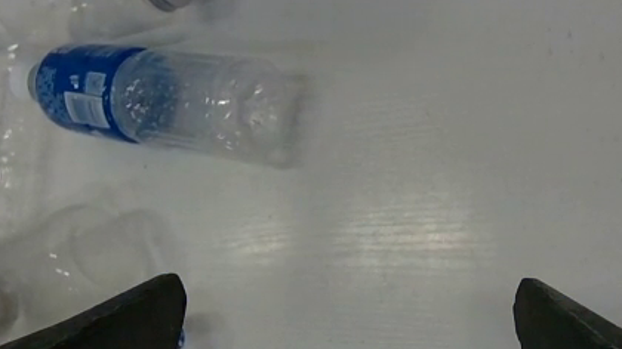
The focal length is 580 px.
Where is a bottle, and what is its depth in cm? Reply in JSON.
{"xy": [134, 95], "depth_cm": 36.5}
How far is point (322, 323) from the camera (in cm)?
36.6
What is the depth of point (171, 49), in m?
0.42
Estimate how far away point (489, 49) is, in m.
0.34
